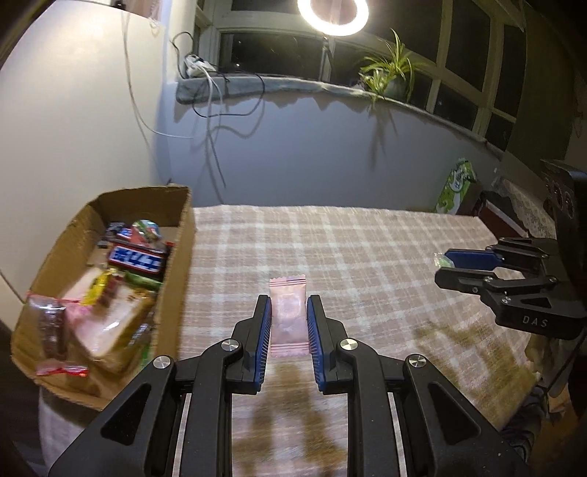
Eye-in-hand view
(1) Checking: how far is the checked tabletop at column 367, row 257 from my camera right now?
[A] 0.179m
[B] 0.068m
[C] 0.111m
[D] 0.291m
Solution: [D] 0.291m
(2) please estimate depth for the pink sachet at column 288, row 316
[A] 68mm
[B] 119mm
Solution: [B] 119mm
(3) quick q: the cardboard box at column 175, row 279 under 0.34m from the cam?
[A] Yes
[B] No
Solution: [A] Yes
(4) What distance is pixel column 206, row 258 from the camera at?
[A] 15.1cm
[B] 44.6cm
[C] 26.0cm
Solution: [C] 26.0cm
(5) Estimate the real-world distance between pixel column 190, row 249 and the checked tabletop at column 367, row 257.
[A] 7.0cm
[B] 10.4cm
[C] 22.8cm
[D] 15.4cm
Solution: [C] 22.8cm
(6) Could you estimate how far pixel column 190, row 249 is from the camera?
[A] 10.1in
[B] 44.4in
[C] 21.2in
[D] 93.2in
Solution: [A] 10.1in
